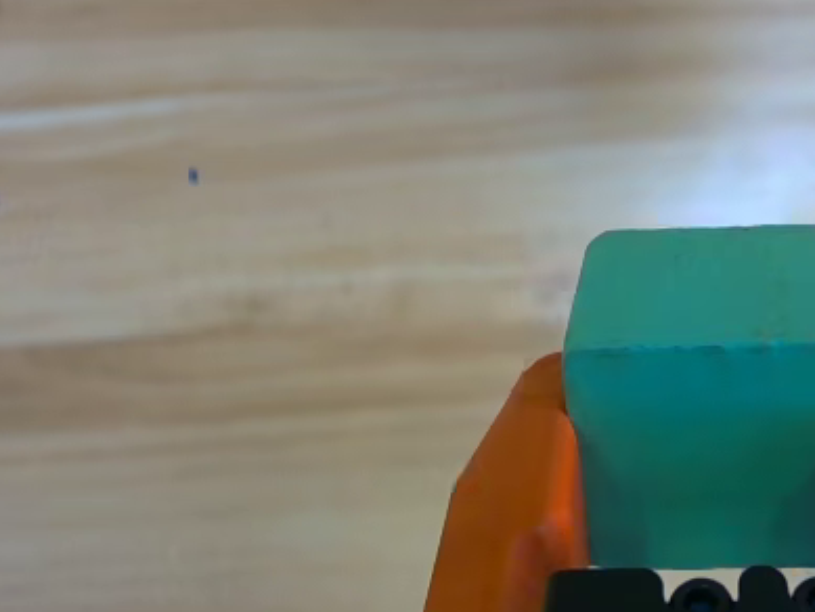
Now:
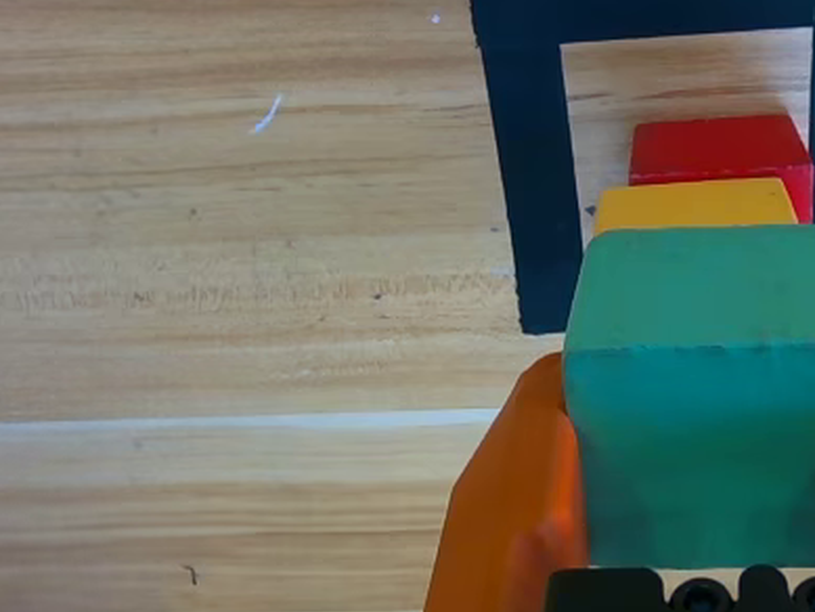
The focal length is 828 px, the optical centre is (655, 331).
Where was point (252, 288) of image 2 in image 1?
hidden
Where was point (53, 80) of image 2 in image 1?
[474, 394]
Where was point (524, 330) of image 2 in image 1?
hidden
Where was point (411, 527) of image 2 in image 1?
out of view
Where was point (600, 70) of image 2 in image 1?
out of view
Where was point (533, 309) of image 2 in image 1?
hidden
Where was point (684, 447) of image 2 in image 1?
moved
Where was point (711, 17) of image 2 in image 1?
out of view
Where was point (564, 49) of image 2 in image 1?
out of view
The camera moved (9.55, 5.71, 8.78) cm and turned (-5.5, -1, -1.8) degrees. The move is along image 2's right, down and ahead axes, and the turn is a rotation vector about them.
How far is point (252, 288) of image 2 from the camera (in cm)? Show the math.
Match in image 1: hidden, so can't triangulate
Depth by eye: about 24.1 cm
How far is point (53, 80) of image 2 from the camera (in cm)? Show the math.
Match in image 1: (474, 394)
Lens distortion: too large to triangulate
Depth by eye: about 21.1 cm
